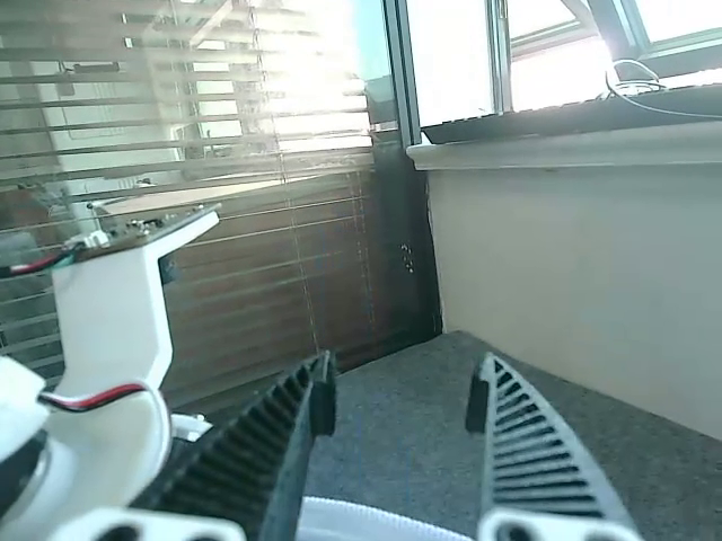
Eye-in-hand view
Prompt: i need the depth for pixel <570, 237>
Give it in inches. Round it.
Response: The camera is 21 inches from pixel <570, 237>.

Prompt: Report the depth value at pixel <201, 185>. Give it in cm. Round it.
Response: I'd say 60 centimetres.

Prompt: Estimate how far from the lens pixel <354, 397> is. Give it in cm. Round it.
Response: 60 centimetres.

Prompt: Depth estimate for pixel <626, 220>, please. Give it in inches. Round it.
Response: The depth is 19 inches.

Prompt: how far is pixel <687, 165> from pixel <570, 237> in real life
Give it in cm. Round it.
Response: Around 14 centimetres, point to point.

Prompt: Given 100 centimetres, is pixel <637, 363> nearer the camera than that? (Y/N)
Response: Y

